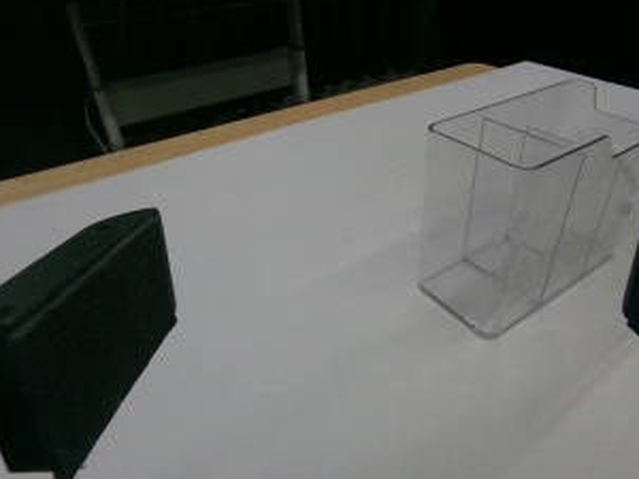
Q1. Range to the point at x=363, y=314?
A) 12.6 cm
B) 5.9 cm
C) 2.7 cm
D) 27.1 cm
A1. D) 27.1 cm

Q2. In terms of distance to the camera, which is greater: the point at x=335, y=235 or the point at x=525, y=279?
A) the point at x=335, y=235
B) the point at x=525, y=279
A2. A) the point at x=335, y=235

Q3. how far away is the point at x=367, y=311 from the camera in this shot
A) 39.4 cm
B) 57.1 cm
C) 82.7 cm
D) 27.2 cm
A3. D) 27.2 cm

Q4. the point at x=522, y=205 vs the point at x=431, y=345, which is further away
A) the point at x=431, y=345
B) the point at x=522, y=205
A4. A) the point at x=431, y=345

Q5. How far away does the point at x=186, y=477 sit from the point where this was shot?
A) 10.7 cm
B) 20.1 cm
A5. B) 20.1 cm

